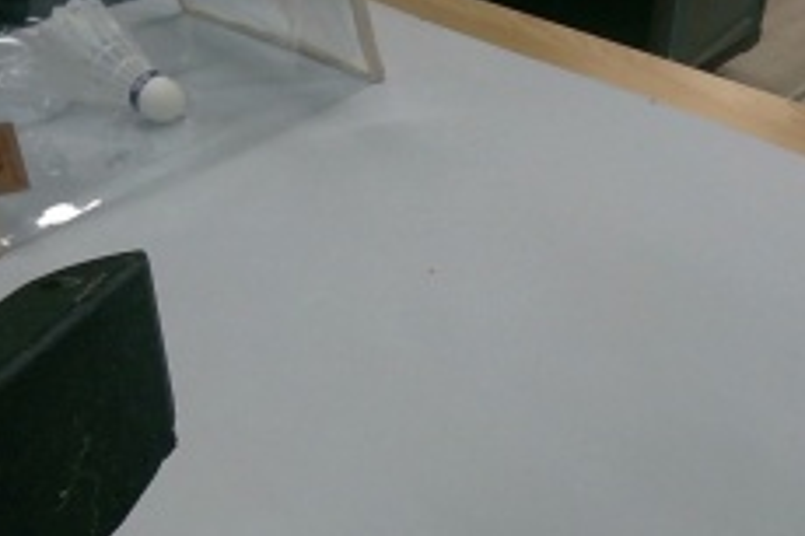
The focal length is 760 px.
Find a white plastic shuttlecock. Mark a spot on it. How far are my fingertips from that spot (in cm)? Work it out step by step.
Where the fingertips would meet: at (548, 334), depth: about 11.2 cm
White plastic shuttlecock: at (85, 36), depth: about 43.0 cm
Forward = object depth - fingertip depth = 43.0 - 11.2 = 31.8 cm
Right of the fingertips: about -23.8 cm
Down from the fingertips: about -15.0 cm
Straight-line distance = sqrt(forward^2 + right^2 + down^2) = sqrt(31.8^2 + (-23.8)^2 + (-15.0)^2) = 42.5 cm
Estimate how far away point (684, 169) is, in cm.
39.6
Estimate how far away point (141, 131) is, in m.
0.432
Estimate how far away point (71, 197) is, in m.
0.379
